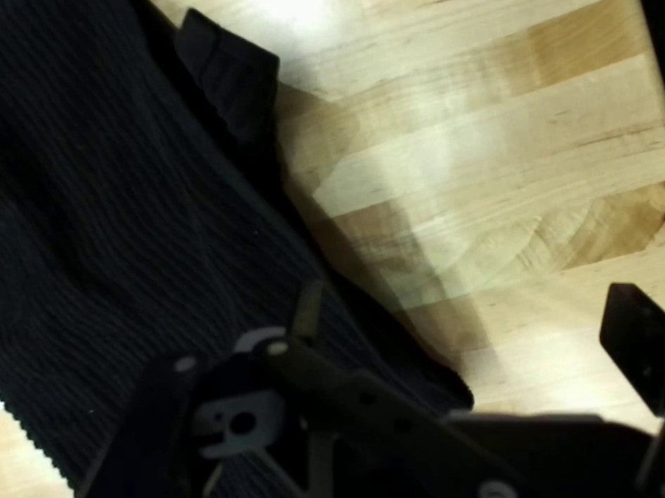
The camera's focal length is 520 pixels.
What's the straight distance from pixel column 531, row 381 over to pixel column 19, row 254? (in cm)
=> 27 cm
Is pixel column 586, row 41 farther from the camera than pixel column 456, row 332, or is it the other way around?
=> Pixel column 456, row 332
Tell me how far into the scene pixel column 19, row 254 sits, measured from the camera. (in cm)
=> 29 cm
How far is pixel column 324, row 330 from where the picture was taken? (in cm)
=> 22 cm
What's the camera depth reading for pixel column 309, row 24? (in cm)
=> 25 cm
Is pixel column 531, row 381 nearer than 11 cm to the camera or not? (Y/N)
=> N
